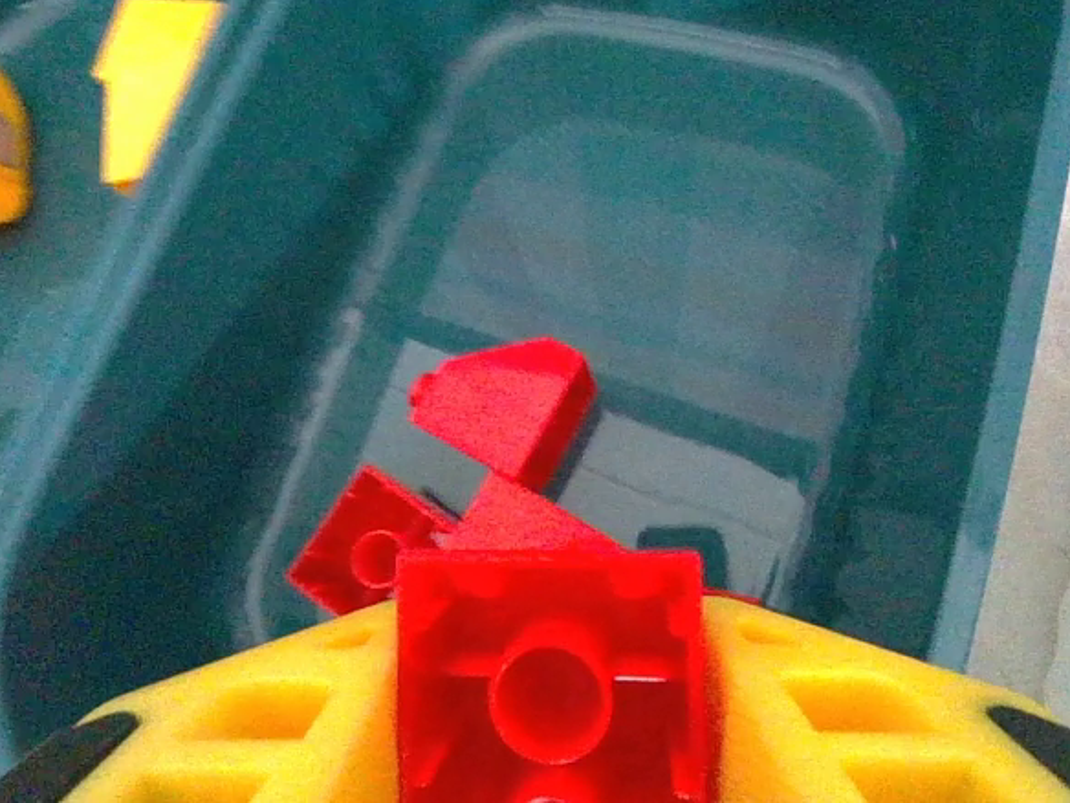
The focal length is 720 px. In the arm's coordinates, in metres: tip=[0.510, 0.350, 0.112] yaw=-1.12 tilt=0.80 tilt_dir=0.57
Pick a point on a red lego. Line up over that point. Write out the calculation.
Red lego: pixel (554, 677)
Going straight down, the gripper lands at: (556, 636)
Gap right in the image: about 0.003 m
Gap up in the image: about -0.004 m
Image right, in the arm's axes = (cos(yaw), sin(yaw)) = (cos(-1.12), sin(-1.12)) = (0.436, -0.900)
Image up, in the arm's axes = (-sin(yaw), cos(yaw)) = (0.900, 0.436)
Move = gap right * image right + gap up * image up = 0.003 * (0.436, -0.900) + (-0.004) * (0.900, 0.436) = (-0.002, -0.004) m
Target = tip + move = (0.510, 0.350) + (-0.002, -0.004) = (0.508, 0.346) m
Distance to move = sqrt((-0.002)^2 + (-0.004)^2) = 0.004 m
Lined up to begin with (within 0.02 m)? 0.004 < 0.02, so yes
